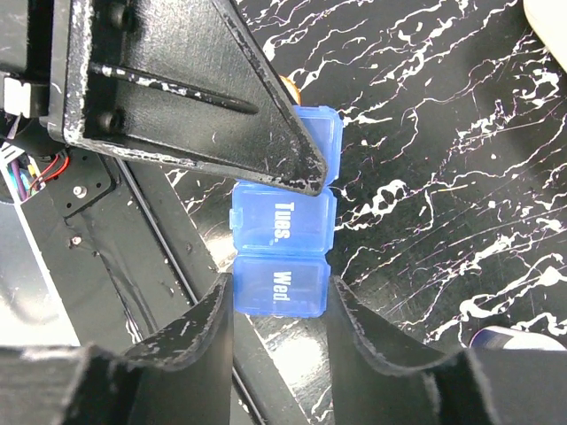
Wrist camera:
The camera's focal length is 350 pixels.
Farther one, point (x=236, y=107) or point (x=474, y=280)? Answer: My answer is point (x=474, y=280).
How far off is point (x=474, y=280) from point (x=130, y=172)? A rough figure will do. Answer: I'd say 372 mm.
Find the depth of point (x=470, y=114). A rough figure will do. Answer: It's 349 mm away.
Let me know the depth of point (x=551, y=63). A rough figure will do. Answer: About 348 mm from the camera.
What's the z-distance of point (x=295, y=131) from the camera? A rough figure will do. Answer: Depth: 115 mm.
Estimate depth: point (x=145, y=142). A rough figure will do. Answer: About 113 mm.
